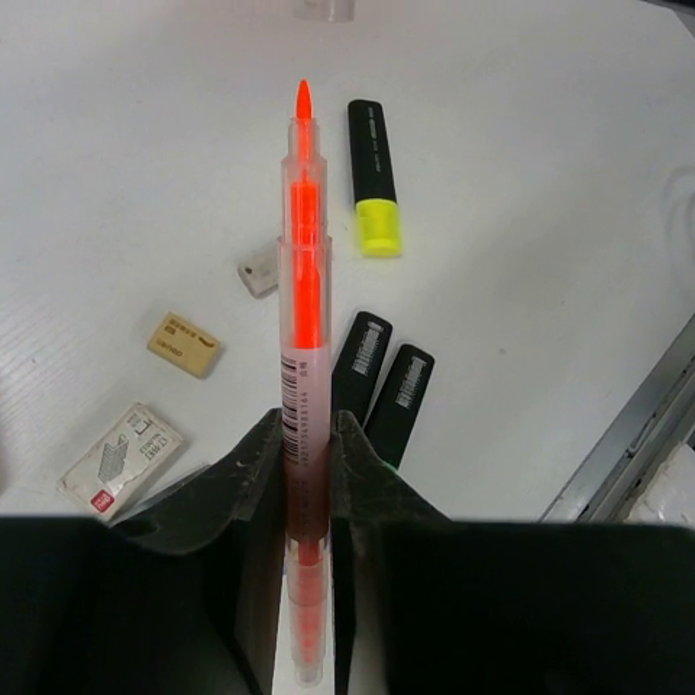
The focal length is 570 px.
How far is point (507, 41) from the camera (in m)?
0.430
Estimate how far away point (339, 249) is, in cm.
35.1
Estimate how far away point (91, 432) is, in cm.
28.8
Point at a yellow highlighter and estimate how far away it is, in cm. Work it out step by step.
Position in the image: (374, 196)
Edge pixels: (352, 181), (392, 176)
Apparent span = sqrt((392 - 352)^2 + (181 - 176)^2) = 40 px
True span: about 2.6 cm
Depth = focal length * true span / apparent span = 570 * 2.6 / 40 = 37.0 cm
